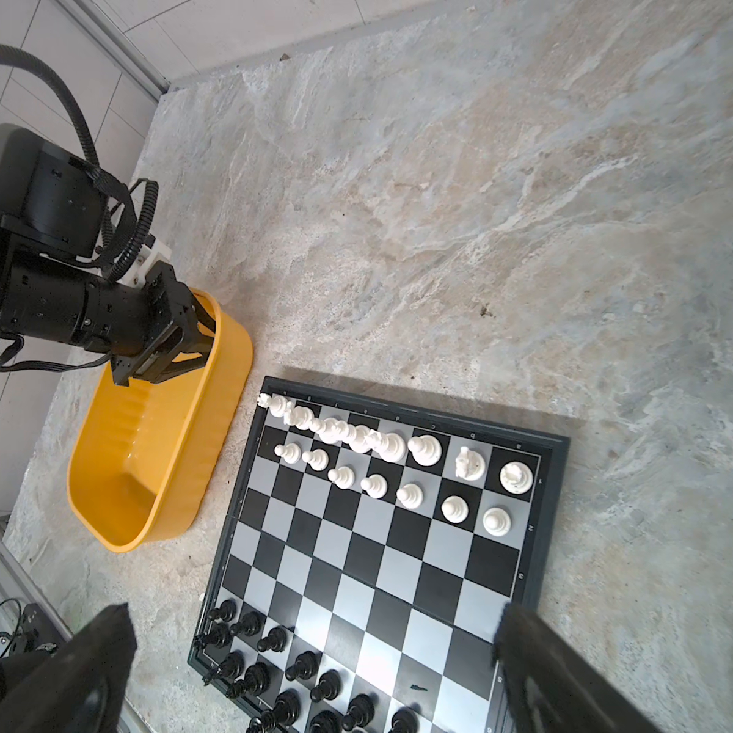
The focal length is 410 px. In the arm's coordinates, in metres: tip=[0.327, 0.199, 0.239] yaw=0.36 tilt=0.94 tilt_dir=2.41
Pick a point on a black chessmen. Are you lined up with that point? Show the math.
Black chessmen: pixel (327, 688)
Where the gripper would land if lowered vertically: (481, 577)
Error right in the image: about -0.113 m
Error up in the image: about -0.071 m
Image right, in the arm's axes = (cos(yaw), sin(yaw)) = (cos(0.36), sin(0.36)) = (0.936, 0.352)
Image up, in the arm's axes = (-sin(yaw), cos(yaw)) = (-0.352, 0.936)
Move = error right * image right + error up * image up = -0.113 * (0.936, 0.352) + (-0.071) * (-0.352, 0.936) = (-0.081, -0.106) m
New position = tip + move = (0.327, 0.199) + (-0.081, -0.106) = (0.246, 0.093) m
Length of the move = sqrt((-0.081)^2 + (-0.106)^2) = 0.133 m
Lined up (within 0.02 m)? 0.133 >= 0.02, so no
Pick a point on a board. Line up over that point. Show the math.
Board: pixel (388, 586)
Where the gripper would land if lowered vertically: (481, 577)
Error right in the image: about -0.063 m
Error up in the image: about -0.007 m
Image right, in the arm's axes = (cos(yaw), sin(yaw)) = (cos(0.36), sin(0.36)) = (0.936, 0.352)
Image up, in the arm's axes = (-sin(yaw), cos(yaw)) = (-0.352, 0.936)
Move = error right * image right + error up * image up = -0.063 * (0.936, 0.352) + (-0.007) * (-0.352, 0.936) = (-0.057, -0.029) m
New position = tip + move = (0.327, 0.199) + (-0.057, -0.029) = (0.270, 0.170) m
Length of the move = sqrt((-0.057)^2 + (-0.029)^2) = 0.064 m
Lined up before the move (within 0.02 m)? 0.064 >= 0.02, so no
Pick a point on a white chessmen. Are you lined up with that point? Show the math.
White chessmen: pixel (514, 474)
Where the gripper would land if lowered vertically: (481, 577)
Error right in the image: about 0.030 m
Error up in the image: about 0.054 m
Image right, in the arm's axes = (cos(yaw), sin(yaw)) = (cos(0.36), sin(0.36)) = (0.936, 0.352)
Image up, in the arm's axes = (-sin(yaw), cos(yaw)) = (-0.352, 0.936)
Move = error right * image right + error up * image up = 0.030 * (0.936, 0.352) + 0.054 * (-0.352, 0.936) = (0.009, 0.061) m
New position = tip + move = (0.327, 0.199) + (0.009, 0.061) = (0.336, 0.260) m
Length of the move = sqrt(0.009^2 + 0.061^2) = 0.062 m
Lined up (within 0.02 m)? 0.062 >= 0.02, so no
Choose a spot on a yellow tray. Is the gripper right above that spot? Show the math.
Yellow tray: pixel (152, 436)
Where the gripper would land if lowered vertically: (481, 577)
Error right in the image: about -0.357 m
Error up in the image: about 0.136 m
Image right, in the arm's axes = (cos(yaw), sin(yaw)) = (cos(0.36), sin(0.36)) = (0.936, 0.352)
Image up, in the arm's axes = (-sin(yaw), cos(yaw)) = (-0.352, 0.936)
Move = error right * image right + error up * image up = -0.357 * (0.936, 0.352) + 0.136 * (-0.352, 0.936) = (-0.382, 0.002) m
New position = tip + move = (0.327, 0.199) + (-0.382, 0.002) = (-0.055, 0.201) m
Length of the move = sqrt((-0.382)^2 + 0.002^2) = 0.382 m
Lined up (within 0.02 m)? 0.382 >= 0.02, so no
